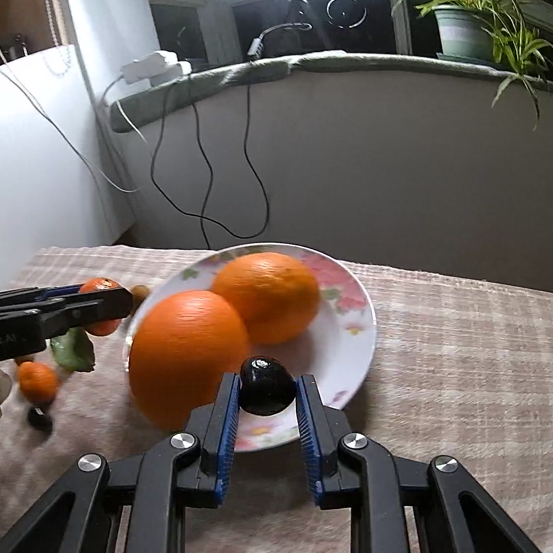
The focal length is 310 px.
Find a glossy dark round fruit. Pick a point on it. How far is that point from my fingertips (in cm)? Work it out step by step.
Where the fingertips would meet: pixel (266, 389), depth ≈ 12.9 cm
Glossy dark round fruit: pixel (267, 385), depth ≈ 11.4 cm
Forward = object depth - fingertip depth = 11.4 - 12.9 = -1.5 cm
Right of the fingertips ≈ 0.0 cm
Down from the fingertips ≈ -0.6 cm
Total distance = √(forward² + right² + down²) = √((-1.5)² + 0.0² + (-0.6)²) = 1.6 cm
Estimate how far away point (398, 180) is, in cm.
45.9
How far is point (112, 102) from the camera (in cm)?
52.6
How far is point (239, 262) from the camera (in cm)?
19.7
